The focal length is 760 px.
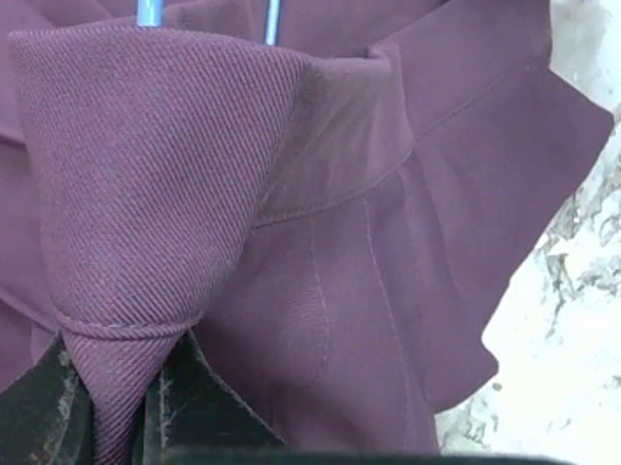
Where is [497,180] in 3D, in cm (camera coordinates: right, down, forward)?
(8.2, -2.4, 36.4)

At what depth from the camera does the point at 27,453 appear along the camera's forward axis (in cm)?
7.2

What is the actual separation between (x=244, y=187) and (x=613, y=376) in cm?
32.3

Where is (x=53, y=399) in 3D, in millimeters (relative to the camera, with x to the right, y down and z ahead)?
(-31, 21, 89)

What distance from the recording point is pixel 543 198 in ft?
1.25

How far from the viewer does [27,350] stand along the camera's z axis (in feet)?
1.08

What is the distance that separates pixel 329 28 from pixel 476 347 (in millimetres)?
158

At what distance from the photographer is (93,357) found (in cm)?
9.6

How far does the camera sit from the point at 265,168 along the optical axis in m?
0.10

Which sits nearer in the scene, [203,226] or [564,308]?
[203,226]

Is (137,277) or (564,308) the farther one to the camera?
(564,308)

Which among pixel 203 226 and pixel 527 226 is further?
pixel 527 226

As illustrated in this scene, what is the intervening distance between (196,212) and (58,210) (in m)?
0.02

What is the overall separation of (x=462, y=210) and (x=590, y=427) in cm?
11.6

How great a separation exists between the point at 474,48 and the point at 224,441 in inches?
11.65

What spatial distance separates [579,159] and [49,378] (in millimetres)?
336

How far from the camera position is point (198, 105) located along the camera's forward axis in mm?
95

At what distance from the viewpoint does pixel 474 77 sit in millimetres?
348

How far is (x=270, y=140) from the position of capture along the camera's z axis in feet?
0.33

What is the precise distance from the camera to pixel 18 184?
34.5cm

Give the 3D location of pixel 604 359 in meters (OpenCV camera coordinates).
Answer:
(0.133, 0.059, 0.381)
